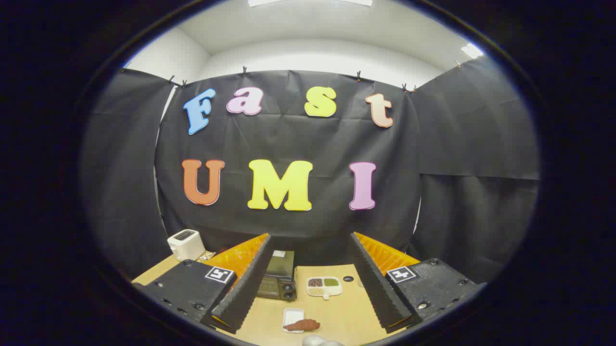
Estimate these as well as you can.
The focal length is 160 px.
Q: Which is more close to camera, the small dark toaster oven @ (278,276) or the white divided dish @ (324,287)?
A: The small dark toaster oven
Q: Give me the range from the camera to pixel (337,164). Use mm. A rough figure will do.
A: About 857 mm
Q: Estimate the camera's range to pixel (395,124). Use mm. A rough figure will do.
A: About 846 mm
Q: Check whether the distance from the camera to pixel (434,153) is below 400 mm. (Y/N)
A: N
